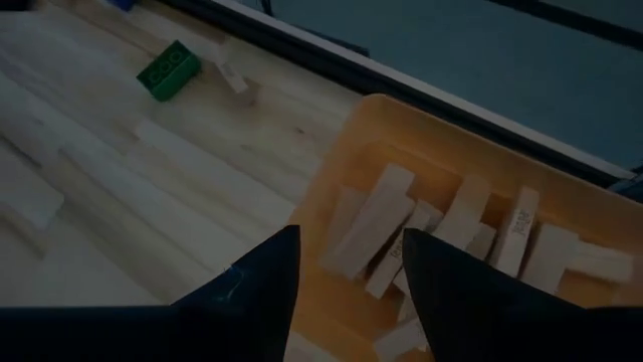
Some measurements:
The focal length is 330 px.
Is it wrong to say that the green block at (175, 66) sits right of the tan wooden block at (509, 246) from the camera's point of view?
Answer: yes
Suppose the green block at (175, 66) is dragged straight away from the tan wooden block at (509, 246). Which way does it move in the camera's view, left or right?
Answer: left
